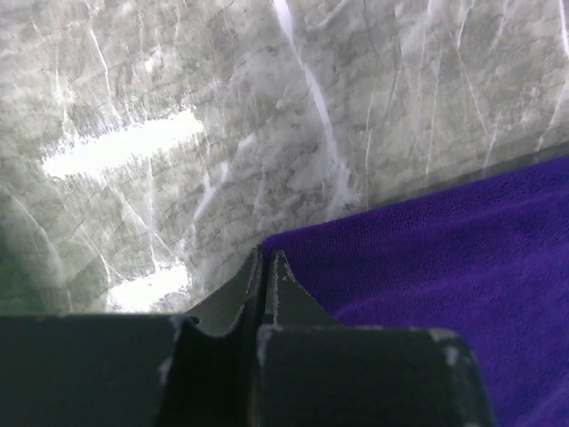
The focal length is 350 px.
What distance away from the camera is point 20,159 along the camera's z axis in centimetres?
12.9

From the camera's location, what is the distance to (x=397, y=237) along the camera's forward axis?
0.156 metres

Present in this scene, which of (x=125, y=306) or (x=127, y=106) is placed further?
(x=125, y=306)

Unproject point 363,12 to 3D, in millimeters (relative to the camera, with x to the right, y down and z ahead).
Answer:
(30, -77, 132)

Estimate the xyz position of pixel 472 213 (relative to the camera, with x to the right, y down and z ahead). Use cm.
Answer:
(8.6, -0.1, 15.7)

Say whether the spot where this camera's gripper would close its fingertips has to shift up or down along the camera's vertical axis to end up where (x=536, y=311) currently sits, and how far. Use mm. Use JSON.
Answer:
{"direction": "down", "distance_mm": 31}

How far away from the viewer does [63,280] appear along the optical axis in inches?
5.68

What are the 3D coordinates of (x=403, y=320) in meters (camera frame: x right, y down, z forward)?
(0.058, 0.051, 0.169)

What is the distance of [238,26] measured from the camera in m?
0.127

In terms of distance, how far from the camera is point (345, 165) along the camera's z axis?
0.148 meters

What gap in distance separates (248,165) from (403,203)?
0.229ft

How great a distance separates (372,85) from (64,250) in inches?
5.58

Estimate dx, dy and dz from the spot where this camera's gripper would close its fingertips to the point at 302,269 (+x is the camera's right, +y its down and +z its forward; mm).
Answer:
(15, 7, 7)

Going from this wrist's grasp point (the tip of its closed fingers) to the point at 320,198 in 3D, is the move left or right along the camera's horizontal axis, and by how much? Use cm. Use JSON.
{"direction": "right", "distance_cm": 2.2}

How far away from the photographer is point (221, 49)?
5.05 inches

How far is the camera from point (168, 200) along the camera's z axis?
14.1cm

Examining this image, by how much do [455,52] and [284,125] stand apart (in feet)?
0.250

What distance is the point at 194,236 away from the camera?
147mm

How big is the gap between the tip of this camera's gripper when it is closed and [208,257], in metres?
0.026

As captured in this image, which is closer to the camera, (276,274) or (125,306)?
(276,274)

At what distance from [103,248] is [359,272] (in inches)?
4.37

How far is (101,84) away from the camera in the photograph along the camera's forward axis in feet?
0.413

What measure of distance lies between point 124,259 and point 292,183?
0.077 metres

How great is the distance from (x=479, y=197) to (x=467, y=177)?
1.0 centimetres
